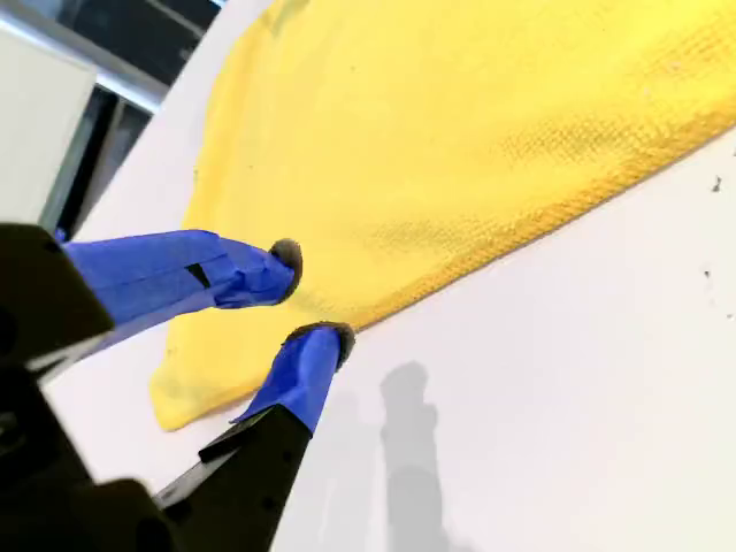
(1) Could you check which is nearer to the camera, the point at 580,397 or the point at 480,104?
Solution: The point at 580,397 is the nearer one.
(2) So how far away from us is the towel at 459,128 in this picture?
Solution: Approximately 6.1 inches.
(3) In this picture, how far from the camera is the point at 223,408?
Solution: About 8.3 inches.
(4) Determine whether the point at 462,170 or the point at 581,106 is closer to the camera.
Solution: The nearer one is the point at 581,106.
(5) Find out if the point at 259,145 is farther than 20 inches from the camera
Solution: no
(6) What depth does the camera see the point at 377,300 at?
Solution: 6.2 inches from the camera.
